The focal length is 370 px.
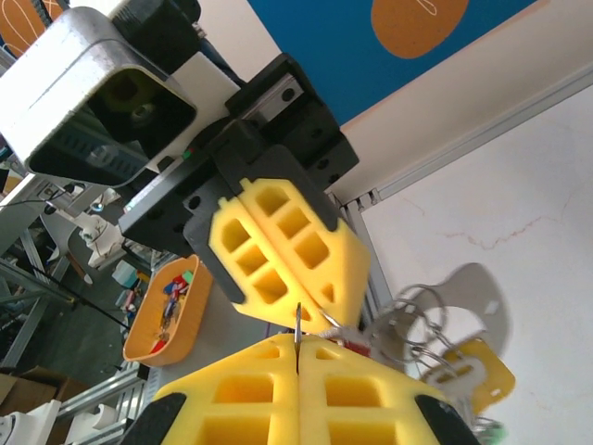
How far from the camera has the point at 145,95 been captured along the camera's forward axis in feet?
0.337

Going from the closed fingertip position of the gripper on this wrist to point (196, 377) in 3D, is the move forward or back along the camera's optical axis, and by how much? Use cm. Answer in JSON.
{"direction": "back", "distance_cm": 2.4}

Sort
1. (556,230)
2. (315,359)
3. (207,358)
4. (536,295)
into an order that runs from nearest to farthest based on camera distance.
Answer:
(315,359)
(536,295)
(556,230)
(207,358)

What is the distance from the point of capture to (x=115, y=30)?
0.092m

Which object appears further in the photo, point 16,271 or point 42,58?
point 16,271

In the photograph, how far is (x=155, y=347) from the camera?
2.627 feet

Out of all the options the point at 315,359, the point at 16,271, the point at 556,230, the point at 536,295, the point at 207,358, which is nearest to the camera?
the point at 315,359

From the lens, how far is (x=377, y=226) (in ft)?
2.185

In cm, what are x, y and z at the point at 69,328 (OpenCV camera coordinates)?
(-199.3, 94.1, 319.9)

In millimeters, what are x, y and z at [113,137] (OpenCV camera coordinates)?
(-53, -25, 106)

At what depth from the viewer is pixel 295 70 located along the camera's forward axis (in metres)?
0.147

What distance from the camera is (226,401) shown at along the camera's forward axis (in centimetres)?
7.0

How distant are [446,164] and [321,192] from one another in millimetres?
616

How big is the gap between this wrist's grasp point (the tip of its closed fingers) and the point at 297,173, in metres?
0.062

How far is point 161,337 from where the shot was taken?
2.678 ft

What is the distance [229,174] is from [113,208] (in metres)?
1.375

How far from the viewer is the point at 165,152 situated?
0.154 m

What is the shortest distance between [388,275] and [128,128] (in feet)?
1.738

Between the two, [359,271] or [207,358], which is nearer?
[359,271]

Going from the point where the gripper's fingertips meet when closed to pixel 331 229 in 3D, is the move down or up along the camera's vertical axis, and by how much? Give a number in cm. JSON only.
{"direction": "up", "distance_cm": 3.1}

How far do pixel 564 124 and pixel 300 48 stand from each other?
0.439 metres

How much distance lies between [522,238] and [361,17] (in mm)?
416

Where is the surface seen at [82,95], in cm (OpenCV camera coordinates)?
(-5.1, -3.1, 8.7)

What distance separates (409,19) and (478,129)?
0.867ft

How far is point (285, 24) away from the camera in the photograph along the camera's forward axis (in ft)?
1.890

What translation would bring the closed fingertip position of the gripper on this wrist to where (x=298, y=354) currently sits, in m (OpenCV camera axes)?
(0.000, -0.005, -0.015)

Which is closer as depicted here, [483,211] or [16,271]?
[483,211]
